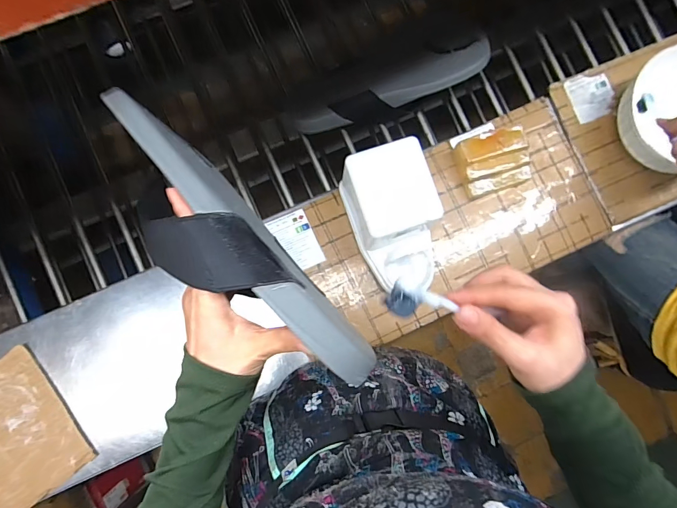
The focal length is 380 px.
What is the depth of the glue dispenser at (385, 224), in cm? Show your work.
Endpoints: (375, 146), (423, 288)
Real size ≈ 20.0 cm
Apparent size = √((423 − 375)² + (288 − 146)²) = 150 px
Depth = focal length × real size ÷ apparent size = 380 × 20.0 ÷ 150 = 50.7 cm
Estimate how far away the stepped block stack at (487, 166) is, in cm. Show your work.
Endpoints: (457, 172), (529, 150)
Real size ≈ 10.8 cm
Apparent size = √((529 − 457)² + (172 − 150)²) = 75 px
Depth = focal length × real size ÷ apparent size = 380 × 10.8 ÷ 75 = 54.7 cm
